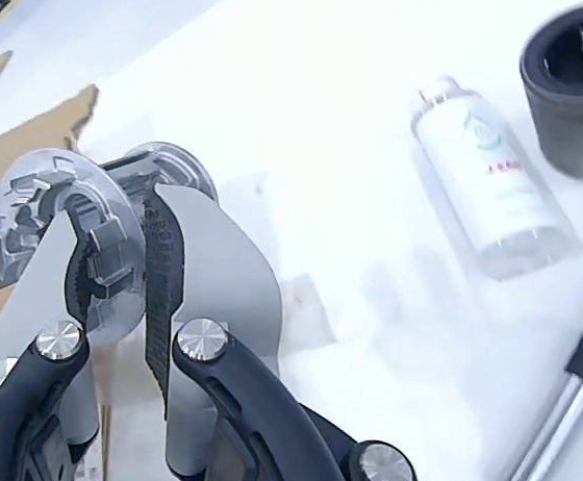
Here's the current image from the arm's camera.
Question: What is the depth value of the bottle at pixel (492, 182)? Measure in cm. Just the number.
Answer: 26.0

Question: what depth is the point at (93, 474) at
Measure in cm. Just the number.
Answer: 30.1

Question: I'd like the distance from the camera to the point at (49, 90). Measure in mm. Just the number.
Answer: 2076

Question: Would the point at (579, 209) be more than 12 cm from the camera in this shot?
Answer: yes

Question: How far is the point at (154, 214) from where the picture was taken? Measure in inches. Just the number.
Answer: 4.6

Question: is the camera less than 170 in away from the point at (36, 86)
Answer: yes

